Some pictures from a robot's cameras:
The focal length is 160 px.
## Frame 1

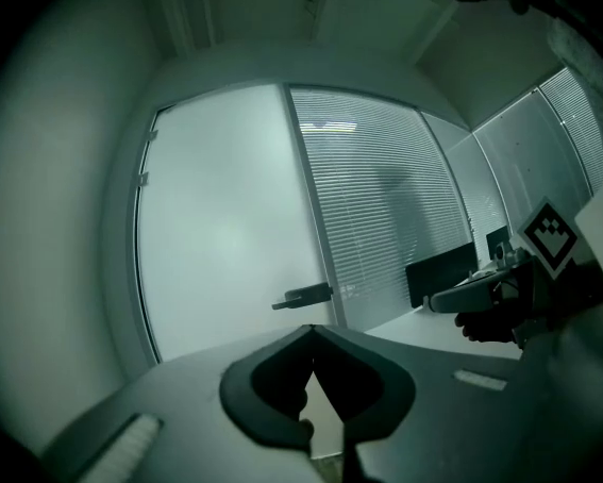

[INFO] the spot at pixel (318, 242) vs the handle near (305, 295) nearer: handle near (305, 295)
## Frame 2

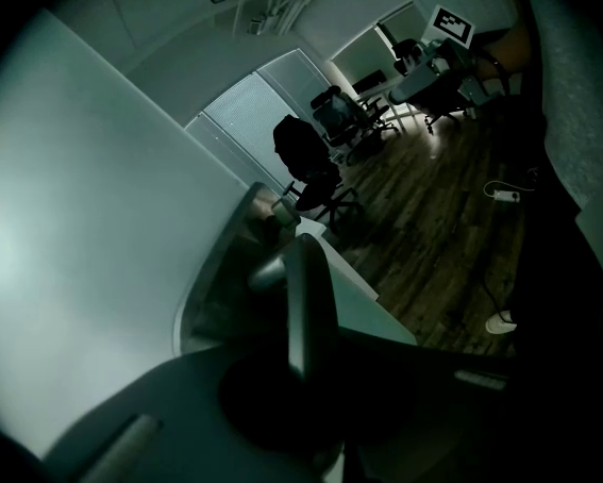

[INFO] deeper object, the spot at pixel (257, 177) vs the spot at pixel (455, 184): spot at pixel (257, 177)
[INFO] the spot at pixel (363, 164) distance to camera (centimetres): 216.2
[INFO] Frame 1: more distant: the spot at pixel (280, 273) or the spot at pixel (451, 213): spot at pixel (451, 213)
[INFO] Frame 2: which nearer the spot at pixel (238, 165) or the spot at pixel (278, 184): spot at pixel (238, 165)
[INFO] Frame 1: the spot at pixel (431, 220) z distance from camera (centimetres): 84.8
